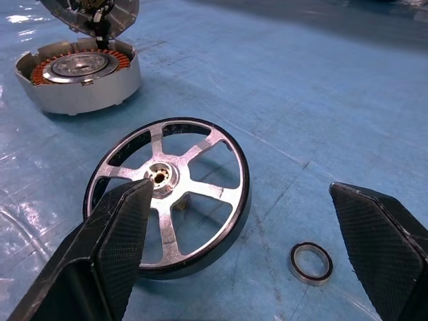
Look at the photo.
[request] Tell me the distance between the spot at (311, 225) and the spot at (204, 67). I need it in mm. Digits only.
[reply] 206
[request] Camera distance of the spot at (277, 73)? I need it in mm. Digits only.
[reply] 272
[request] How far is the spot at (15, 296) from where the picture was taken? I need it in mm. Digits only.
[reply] 119
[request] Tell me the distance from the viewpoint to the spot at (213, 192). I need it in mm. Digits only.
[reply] 121
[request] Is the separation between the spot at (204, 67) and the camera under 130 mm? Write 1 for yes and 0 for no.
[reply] 0
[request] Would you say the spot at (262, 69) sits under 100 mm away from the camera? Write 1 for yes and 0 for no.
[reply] 0
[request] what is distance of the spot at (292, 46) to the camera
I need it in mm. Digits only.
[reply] 323
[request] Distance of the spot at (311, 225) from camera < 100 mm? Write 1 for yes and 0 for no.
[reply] 0
